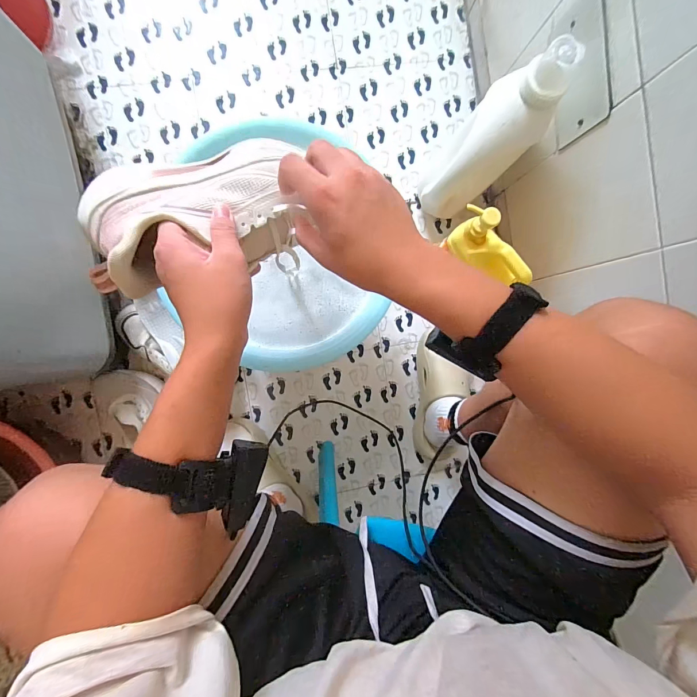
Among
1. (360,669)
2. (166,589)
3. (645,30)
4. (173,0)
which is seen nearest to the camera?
(166,589)

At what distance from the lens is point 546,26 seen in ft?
1.74

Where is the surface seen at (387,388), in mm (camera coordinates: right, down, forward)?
(86, 90, 756)

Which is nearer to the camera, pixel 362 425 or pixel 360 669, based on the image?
pixel 360 669

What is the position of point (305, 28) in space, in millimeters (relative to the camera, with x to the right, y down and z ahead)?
(-87, -654, 694)

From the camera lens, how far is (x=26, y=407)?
0.68 meters

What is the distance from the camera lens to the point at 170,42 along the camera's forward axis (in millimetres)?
668

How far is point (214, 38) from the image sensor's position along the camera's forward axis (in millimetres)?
675

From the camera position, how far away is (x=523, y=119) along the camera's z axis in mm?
462

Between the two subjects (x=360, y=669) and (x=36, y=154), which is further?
(x=36, y=154)

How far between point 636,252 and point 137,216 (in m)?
0.60

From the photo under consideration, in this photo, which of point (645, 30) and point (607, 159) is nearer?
point (645, 30)

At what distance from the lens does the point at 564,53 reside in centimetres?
40.7

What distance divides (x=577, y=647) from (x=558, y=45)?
1.995 feet

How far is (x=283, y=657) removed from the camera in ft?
0.99

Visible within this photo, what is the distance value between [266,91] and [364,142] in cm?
22.2

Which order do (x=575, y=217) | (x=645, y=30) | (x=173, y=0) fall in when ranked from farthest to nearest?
(x=173, y=0), (x=575, y=217), (x=645, y=30)

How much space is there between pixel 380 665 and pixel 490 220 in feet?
1.76

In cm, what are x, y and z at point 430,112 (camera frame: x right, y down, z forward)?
(17.6, -50.7, 72.9)

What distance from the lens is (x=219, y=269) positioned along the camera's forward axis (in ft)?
0.87

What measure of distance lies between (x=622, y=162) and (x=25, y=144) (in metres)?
0.81

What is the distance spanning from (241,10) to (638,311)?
88.4cm

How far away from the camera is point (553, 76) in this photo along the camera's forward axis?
427 mm
